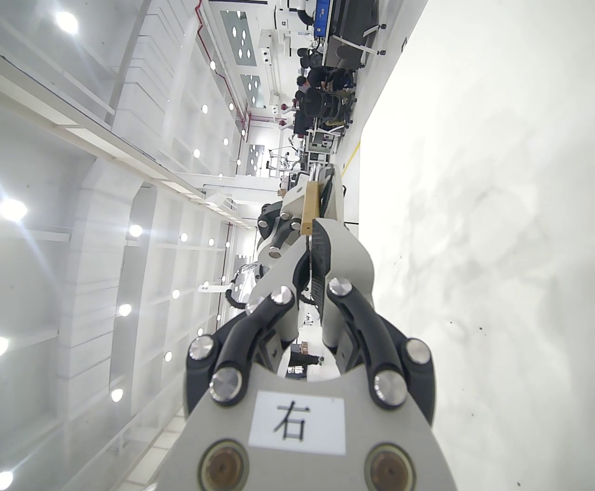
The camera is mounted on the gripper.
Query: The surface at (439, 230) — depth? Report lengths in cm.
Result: 24.1
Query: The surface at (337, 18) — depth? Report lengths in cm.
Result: 243.8
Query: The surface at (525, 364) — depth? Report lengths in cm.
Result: 13.2
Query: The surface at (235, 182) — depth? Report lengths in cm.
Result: 496.2
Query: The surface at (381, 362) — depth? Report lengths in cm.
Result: 6.3
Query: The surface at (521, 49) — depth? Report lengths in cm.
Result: 14.3
